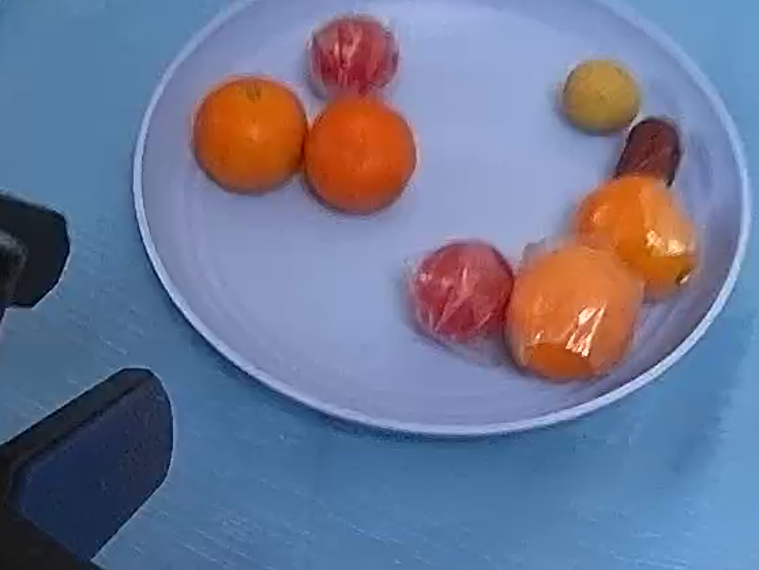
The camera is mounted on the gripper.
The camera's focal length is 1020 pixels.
If a camera's view just spans the round pale lilac plastic plate at pixel (295, 287), would the orange at pixel (363, 157) at that same distance fit inside it too?
1: yes
2: no
-> 1
Claim one: the orange at pixel (363, 157) is bigger than the round pale lilac plastic plate at pixel (295, 287). Claim two: the round pale lilac plastic plate at pixel (295, 287) is bigger than the orange at pixel (363, 157). Which claim is false, claim one or claim two?
1: claim two
2: claim one
-> 2
